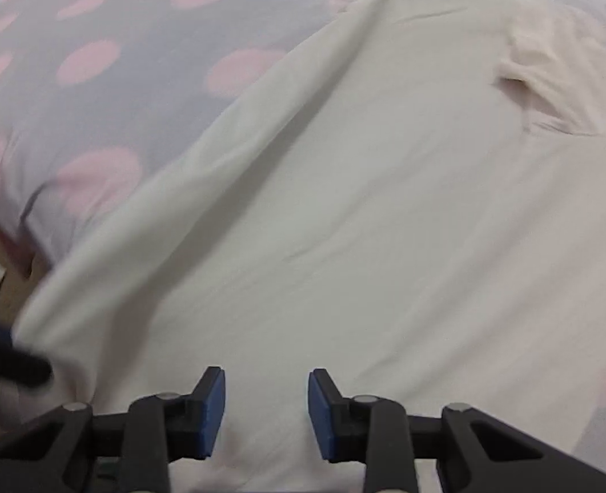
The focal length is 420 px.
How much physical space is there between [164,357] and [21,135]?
0.929 feet

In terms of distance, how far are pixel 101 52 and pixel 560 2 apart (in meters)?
0.56

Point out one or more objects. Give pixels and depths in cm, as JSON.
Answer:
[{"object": "cream T-shirt", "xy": [390, 211], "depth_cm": 25.2}]

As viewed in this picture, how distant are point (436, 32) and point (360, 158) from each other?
0.639 feet

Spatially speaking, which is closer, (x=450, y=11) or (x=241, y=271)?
(x=241, y=271)

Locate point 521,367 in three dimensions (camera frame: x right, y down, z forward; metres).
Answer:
(0.116, 0.061, 0.198)

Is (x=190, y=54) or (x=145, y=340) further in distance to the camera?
(x=190, y=54)

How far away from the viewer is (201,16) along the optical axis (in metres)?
0.40

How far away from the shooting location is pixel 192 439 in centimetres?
8.4

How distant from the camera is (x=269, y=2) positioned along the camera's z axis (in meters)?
0.40

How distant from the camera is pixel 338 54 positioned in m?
0.33

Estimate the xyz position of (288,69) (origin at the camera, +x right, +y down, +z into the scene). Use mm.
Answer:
(-9, -132, 302)

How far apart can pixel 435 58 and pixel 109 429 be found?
0.36 meters

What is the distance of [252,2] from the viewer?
406 mm

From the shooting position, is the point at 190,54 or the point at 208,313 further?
the point at 190,54

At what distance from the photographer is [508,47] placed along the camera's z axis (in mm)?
348

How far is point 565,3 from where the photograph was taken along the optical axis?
42.0 centimetres

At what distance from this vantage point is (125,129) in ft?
1.04
